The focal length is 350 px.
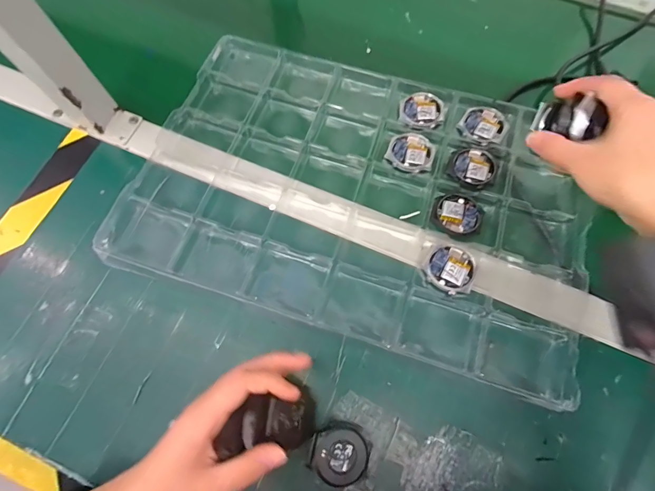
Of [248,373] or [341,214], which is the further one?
[341,214]

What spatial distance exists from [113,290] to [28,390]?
0.347 ft

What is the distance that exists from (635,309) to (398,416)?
190 mm

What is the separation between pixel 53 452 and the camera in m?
0.289

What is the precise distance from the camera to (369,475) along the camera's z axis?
28.9 cm

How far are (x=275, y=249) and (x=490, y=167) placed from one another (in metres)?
0.244

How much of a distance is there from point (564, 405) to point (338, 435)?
0.188 m

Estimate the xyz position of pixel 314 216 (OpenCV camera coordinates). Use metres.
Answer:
(-0.014, -0.030, 0.364)

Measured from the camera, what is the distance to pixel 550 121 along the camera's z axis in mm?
296

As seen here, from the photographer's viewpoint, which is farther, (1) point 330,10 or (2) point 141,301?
(1) point 330,10

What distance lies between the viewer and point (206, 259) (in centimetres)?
34.6

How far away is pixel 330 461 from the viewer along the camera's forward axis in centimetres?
27.7

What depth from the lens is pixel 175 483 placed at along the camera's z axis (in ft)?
0.762

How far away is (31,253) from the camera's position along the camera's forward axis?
351 mm

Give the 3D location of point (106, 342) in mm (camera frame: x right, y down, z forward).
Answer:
(-203, 89, 323)

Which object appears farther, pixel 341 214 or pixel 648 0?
pixel 648 0

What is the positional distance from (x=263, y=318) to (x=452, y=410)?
185 millimetres

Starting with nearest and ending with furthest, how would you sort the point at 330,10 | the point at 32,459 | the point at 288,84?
the point at 32,459, the point at 288,84, the point at 330,10

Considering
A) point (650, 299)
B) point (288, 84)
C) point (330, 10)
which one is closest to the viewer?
point (650, 299)

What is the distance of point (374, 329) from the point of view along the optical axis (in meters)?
0.324

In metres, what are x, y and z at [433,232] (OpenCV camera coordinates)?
(0.104, -0.013, 0.346)

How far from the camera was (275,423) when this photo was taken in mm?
267

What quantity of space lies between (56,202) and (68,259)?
70 mm
